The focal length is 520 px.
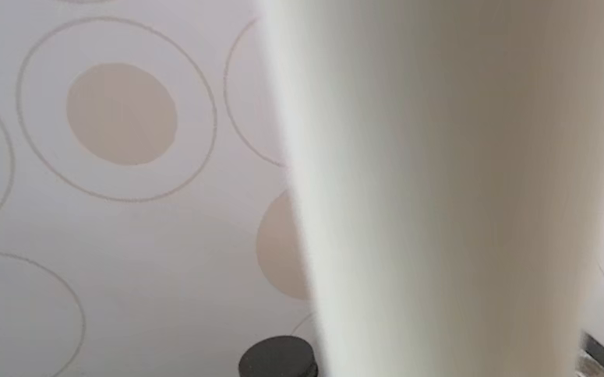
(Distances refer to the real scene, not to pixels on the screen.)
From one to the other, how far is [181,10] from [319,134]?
0.348 m

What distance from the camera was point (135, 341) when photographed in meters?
0.429

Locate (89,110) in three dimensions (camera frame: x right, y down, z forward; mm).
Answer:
(-119, -39, 374)

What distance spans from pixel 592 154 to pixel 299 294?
430 millimetres

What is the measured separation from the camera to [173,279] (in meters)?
0.421

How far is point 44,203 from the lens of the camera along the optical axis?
38.3 centimetres

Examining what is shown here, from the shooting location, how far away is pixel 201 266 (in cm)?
42.5

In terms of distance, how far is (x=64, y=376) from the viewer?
1.382 feet

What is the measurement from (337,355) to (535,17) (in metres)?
0.030

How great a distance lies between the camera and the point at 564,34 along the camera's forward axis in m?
0.035

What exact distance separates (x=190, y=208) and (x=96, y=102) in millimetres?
81

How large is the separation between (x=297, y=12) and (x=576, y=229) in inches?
1.01

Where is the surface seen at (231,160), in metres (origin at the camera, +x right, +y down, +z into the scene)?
(-0.045, -0.015, 0.406)

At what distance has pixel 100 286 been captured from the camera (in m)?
0.408

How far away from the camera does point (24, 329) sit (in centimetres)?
40.4

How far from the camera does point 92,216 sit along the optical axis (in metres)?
0.393

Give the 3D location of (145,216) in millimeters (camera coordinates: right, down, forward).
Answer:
(-100, 22, 401)

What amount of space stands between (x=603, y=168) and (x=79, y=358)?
0.439 metres
